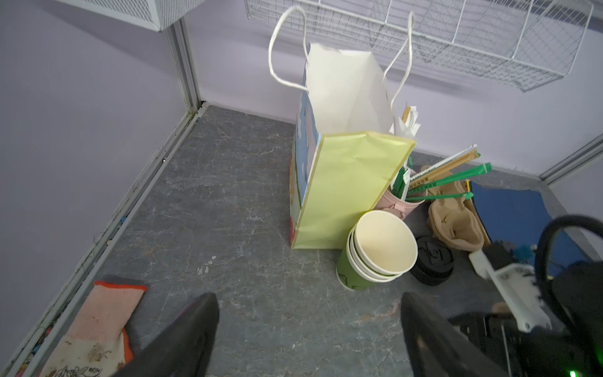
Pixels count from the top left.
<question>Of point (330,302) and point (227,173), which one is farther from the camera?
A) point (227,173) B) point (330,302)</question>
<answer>A)</answer>
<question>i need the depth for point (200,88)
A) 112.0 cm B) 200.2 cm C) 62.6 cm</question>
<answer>C)</answer>
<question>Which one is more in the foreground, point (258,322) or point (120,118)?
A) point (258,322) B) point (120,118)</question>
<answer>A)</answer>
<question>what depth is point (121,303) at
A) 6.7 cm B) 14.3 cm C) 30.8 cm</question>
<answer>C)</answer>
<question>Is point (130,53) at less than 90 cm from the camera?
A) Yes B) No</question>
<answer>A)</answer>
